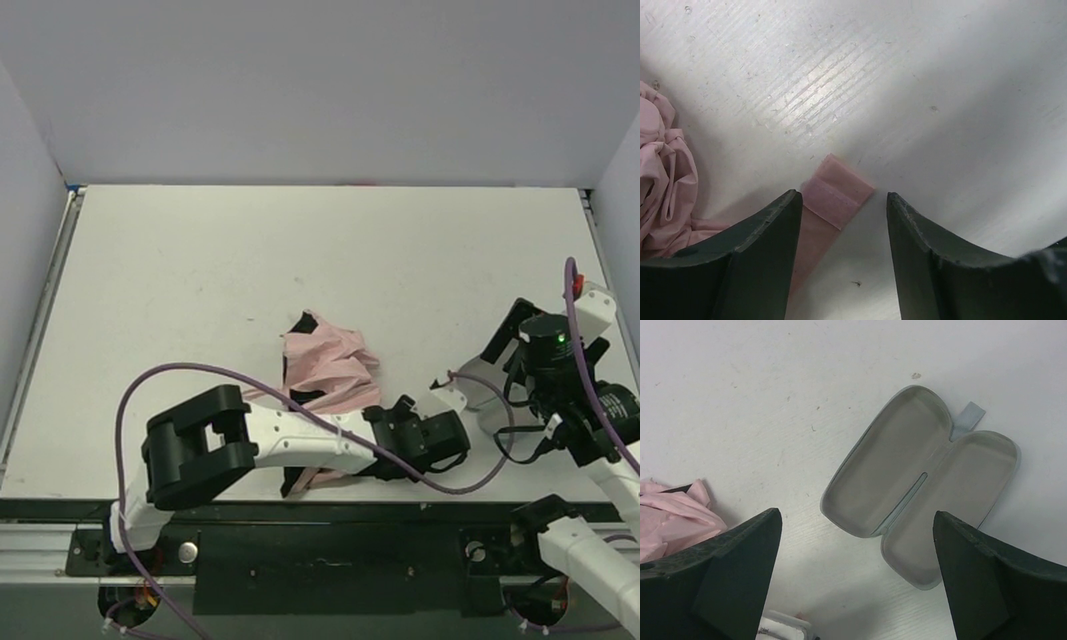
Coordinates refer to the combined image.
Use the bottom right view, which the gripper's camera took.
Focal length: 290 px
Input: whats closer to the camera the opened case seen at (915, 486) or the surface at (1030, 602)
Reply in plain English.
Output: The surface at (1030, 602) is nearer the lens.
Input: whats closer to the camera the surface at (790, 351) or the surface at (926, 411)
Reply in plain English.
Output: The surface at (926, 411) is nearer the lens.
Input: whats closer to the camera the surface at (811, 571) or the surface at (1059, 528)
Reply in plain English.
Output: The surface at (1059, 528) is nearer the lens.
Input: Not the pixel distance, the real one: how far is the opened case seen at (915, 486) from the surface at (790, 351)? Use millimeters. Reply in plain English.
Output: About 255 millimetres, straight-line.
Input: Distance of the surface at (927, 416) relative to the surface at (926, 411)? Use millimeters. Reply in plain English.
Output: Approximately 6 millimetres.
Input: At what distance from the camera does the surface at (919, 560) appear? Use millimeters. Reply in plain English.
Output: 327 millimetres from the camera.
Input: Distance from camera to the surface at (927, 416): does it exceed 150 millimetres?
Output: yes
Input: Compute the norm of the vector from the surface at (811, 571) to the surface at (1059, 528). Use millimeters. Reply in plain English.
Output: ~282 millimetres
